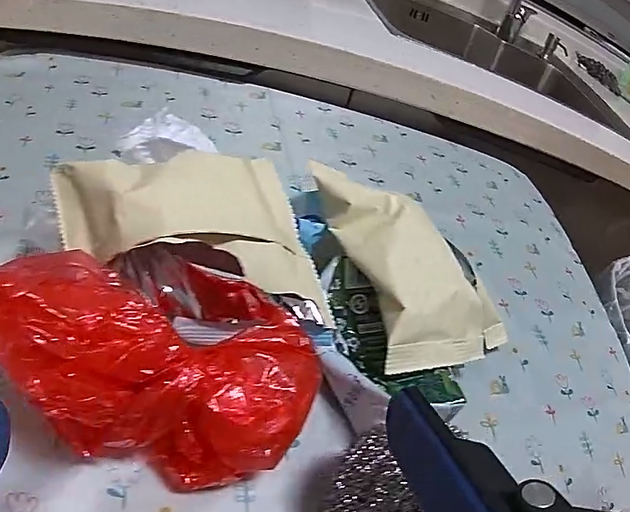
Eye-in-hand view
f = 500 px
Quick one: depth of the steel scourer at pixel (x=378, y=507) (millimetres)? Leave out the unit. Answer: 188
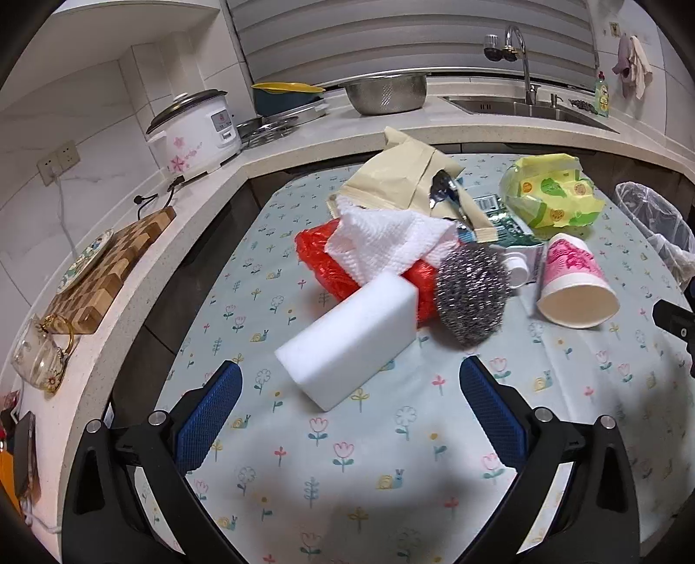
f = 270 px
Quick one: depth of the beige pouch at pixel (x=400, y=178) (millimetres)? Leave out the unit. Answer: 232
